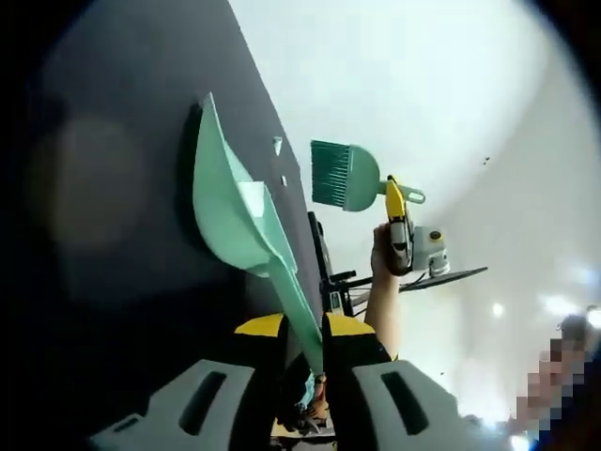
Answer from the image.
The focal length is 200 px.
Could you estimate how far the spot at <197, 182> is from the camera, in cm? 8.9 centimeters
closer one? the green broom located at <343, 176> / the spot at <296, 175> The green broom located at <343, 176>
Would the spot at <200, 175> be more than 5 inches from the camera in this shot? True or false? False
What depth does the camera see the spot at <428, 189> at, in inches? 56.1 inches
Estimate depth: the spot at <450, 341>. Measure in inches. 68.6 inches
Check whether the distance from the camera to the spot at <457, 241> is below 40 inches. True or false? False
